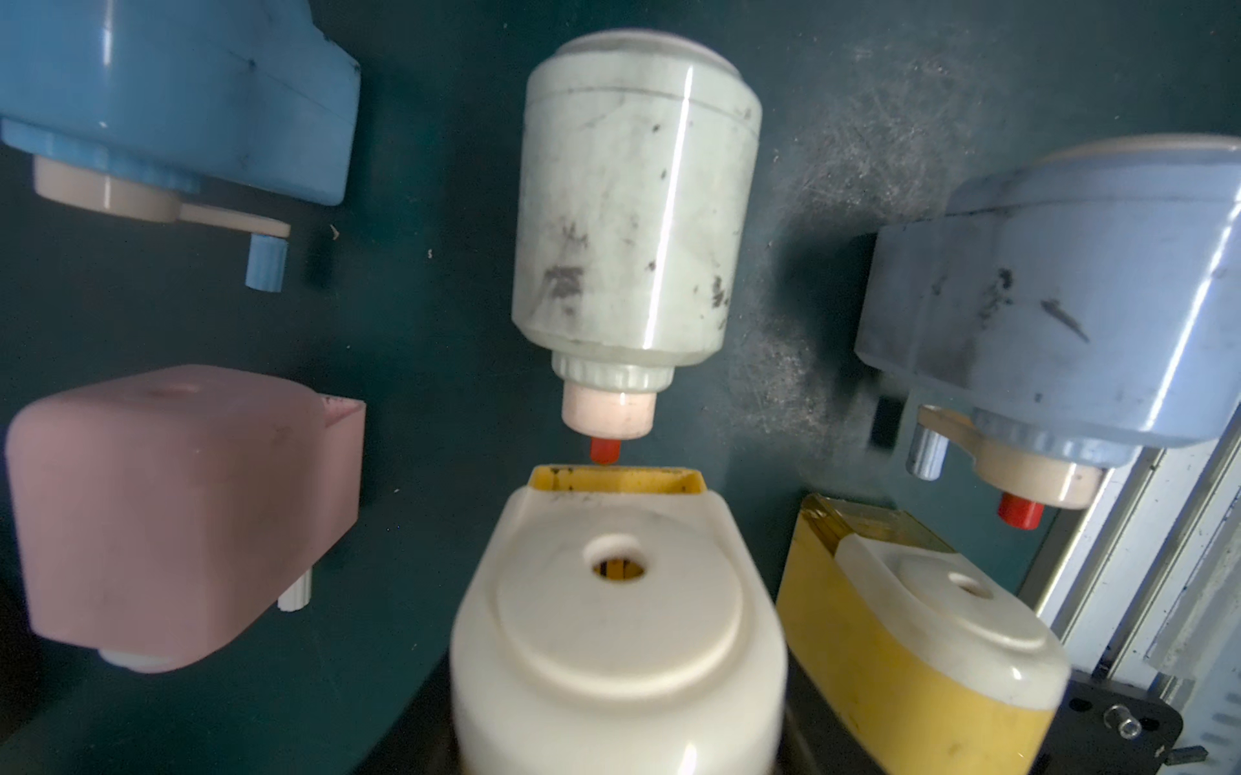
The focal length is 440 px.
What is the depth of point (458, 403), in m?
0.184
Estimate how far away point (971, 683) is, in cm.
11.1
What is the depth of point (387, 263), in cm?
17.4
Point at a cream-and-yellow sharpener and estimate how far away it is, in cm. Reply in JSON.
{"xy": [618, 637], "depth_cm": 6.0}
